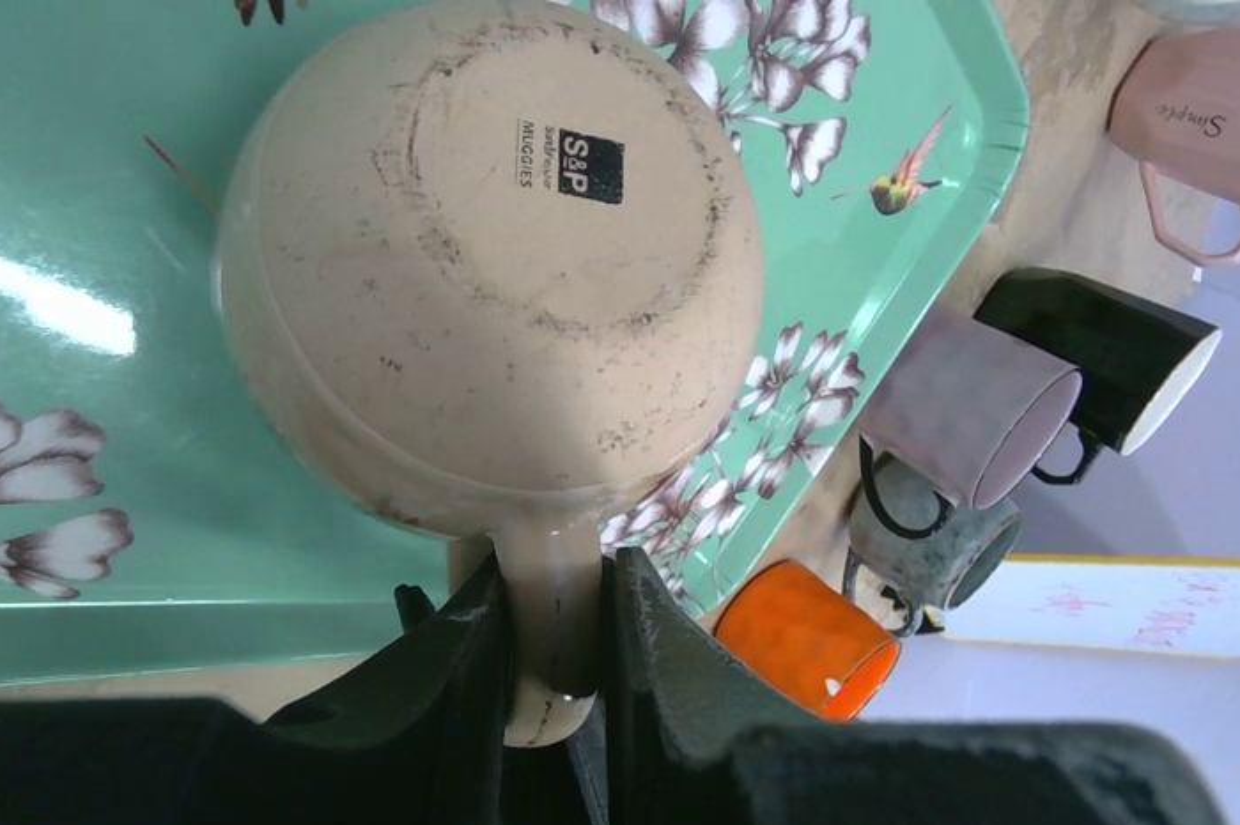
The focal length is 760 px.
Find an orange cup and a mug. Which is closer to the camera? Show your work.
Orange cup: at (798, 632), depth ≈ 45.7 cm
Mug: at (495, 358), depth ≈ 10.8 cm
Compare the depths: 10.8 < 45.7
Closer to the camera: mug
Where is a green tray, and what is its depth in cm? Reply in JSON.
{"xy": [98, 532], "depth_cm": 19.4}
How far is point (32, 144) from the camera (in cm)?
14.3
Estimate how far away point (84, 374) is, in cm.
17.1
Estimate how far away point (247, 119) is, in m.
0.163
